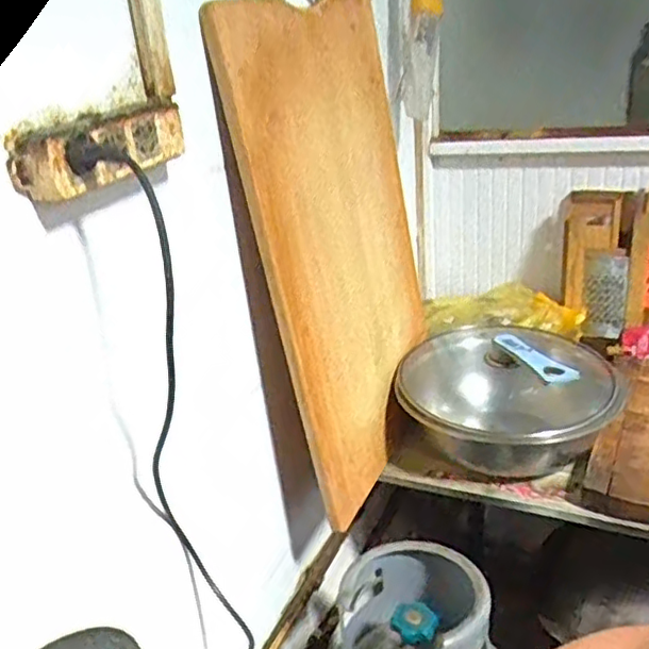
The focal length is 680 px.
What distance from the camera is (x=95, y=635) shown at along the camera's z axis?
523mm

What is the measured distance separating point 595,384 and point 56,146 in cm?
93.9

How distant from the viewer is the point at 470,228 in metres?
1.569

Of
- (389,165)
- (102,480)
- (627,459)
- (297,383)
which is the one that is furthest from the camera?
(389,165)

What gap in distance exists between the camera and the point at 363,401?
1.071 m

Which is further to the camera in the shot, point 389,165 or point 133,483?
point 389,165

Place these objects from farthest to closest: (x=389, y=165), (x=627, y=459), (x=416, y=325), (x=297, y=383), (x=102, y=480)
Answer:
(x=416, y=325)
(x=389, y=165)
(x=627, y=459)
(x=297, y=383)
(x=102, y=480)

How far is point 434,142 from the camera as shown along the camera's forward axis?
1.438 metres

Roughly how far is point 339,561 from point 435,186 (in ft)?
2.740

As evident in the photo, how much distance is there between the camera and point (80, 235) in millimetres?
598

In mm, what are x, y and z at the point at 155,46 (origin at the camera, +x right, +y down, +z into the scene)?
(-159, -262, 636)

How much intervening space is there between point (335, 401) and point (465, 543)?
2.851 ft

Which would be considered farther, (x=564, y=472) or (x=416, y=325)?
(x=416, y=325)

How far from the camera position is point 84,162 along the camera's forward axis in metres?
0.537

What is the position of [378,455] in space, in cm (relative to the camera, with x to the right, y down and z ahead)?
(8.7, 21.3, 109.5)

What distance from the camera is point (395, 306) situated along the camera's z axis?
117.8cm

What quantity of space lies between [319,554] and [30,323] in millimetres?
677

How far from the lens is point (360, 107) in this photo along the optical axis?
1032mm

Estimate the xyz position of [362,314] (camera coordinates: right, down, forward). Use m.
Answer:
(0.059, -0.016, 1.059)

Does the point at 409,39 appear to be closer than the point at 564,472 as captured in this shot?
No

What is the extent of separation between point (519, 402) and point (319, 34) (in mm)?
673

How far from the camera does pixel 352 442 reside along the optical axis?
1007 mm

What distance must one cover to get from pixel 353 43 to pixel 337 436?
0.587 m
